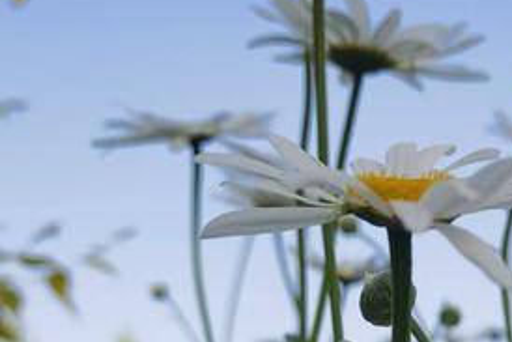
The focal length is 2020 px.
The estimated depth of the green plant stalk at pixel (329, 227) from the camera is four hundred forty-five millimetres.
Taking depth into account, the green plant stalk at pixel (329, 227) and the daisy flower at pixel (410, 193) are ninety-eight millimetres apart.
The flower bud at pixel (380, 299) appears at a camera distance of three hundred eighty-one millimetres.
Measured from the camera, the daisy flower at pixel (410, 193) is three hundred forty-nine millimetres away.
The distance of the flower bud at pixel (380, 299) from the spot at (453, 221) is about forty-seven millimetres.
